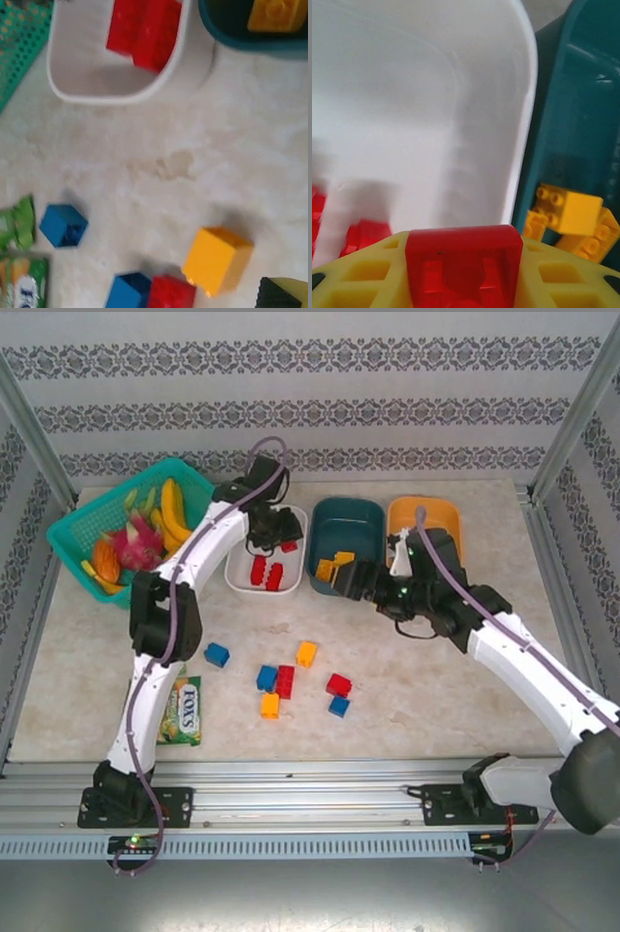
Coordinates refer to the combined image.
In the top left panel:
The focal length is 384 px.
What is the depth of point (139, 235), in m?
0.360
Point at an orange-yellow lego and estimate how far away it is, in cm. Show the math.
Location: (218, 259)
Opposite edges: (202, 290), (230, 230)
Size in pixels = sqrt((230 - 202)^2 + (290 - 230)^2) = 66 px
True size: about 4.9 cm
Depth = focal length * true size / size in pixels = 384 * 4.9 / 66 = 28.5 cm
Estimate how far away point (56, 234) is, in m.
0.396
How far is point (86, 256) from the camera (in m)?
0.407
